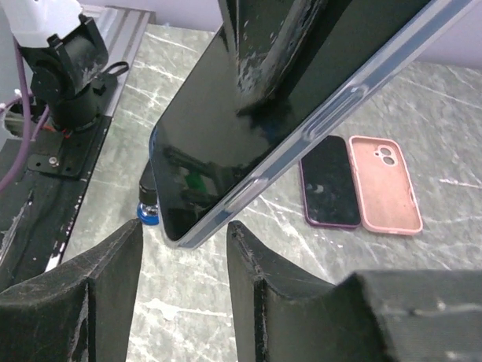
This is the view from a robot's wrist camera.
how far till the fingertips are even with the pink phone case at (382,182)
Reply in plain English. 22.4 cm in the pointing direction.
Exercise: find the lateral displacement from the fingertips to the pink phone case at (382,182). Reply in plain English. 25.9 cm to the right to line up with the pink phone case at (382,182).
